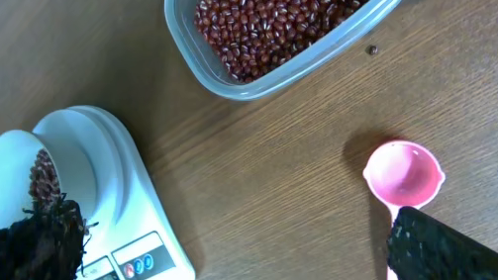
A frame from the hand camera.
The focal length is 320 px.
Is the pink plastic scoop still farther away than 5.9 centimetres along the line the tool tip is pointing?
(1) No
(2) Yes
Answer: (2)
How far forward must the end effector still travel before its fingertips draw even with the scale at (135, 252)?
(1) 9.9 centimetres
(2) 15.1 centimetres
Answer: (2)
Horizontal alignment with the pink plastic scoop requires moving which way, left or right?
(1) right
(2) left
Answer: (1)
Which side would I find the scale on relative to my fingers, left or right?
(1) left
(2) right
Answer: (1)
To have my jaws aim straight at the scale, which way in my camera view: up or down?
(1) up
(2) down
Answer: (2)
